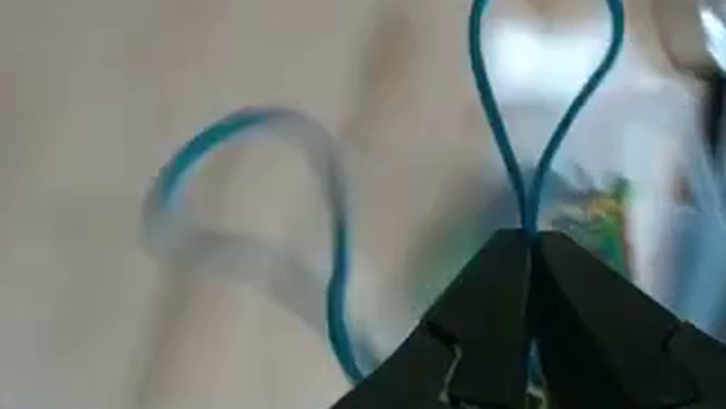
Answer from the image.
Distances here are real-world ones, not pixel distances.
**Question:** How far off is point (425, 331) from point (188, 7)?
**Answer:** 18.1 cm or so.

**Question:** Length of the straight line joining point (677, 137) and point (175, 208)?
**Answer:** Approximately 40.0 cm.

**Question:** Camera-to-point (188, 7) range?
**Answer:** 22.9 cm.

